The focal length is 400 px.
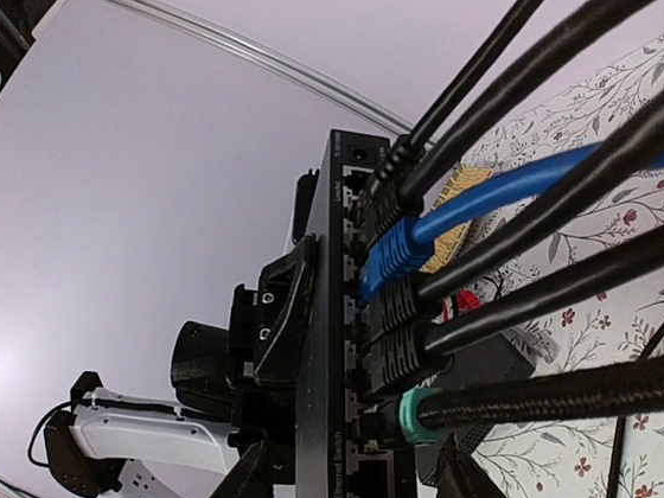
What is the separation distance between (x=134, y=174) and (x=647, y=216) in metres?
0.758

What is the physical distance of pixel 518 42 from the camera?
44.0 cm

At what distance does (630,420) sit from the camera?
8.00 inches

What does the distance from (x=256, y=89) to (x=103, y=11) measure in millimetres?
410

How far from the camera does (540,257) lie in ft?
1.280

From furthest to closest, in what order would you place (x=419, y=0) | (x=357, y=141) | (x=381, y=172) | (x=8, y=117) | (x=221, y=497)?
(x=8, y=117)
(x=419, y=0)
(x=357, y=141)
(x=381, y=172)
(x=221, y=497)

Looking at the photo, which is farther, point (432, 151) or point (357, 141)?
point (357, 141)

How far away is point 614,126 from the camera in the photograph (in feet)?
1.128

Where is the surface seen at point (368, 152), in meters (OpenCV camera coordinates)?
(0.014, -0.037, 0.153)

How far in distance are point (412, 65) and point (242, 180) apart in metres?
0.359

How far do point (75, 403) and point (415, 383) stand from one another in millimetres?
392

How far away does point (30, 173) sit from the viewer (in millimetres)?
628

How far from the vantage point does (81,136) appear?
65.7cm

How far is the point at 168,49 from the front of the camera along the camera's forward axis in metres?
0.706

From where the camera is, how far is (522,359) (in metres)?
0.328

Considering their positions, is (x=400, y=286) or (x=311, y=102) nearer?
(x=400, y=286)

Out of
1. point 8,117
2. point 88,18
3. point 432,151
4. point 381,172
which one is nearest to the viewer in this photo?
point 432,151

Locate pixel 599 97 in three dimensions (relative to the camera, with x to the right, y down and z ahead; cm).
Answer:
(31.7, -18.2, 38.6)

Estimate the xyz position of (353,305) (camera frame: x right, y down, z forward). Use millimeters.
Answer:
(7, 17, 120)

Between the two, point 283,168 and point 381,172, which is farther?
point 283,168

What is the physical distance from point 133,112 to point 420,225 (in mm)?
761

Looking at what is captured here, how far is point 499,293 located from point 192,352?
335 millimetres

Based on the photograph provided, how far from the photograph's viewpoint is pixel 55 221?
0.636 m
